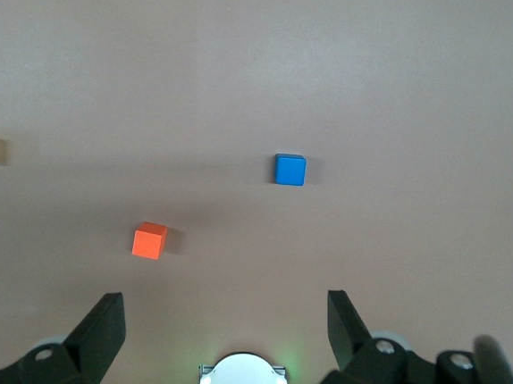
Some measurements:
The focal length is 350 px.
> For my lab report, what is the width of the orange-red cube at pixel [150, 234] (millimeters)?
about 57 mm
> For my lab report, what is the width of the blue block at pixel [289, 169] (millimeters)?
about 52 mm
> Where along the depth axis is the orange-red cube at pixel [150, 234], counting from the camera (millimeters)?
about 641 mm
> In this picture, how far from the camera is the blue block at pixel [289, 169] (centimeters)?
about 61.4 cm
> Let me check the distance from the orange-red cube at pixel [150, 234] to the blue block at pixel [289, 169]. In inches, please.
about 11.1 in
